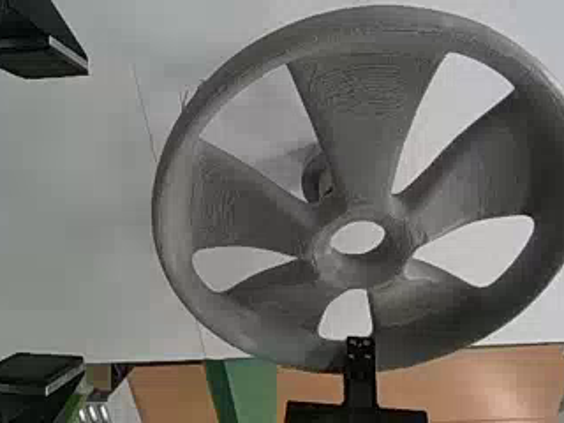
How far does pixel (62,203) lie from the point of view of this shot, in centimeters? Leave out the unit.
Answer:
45.7
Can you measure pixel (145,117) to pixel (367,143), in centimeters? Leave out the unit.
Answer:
28.5
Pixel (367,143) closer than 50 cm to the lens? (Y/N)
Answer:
Y
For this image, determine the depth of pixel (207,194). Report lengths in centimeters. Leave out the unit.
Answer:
26.0
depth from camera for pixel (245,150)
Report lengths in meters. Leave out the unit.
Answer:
0.422
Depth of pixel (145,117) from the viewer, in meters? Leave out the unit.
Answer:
0.409
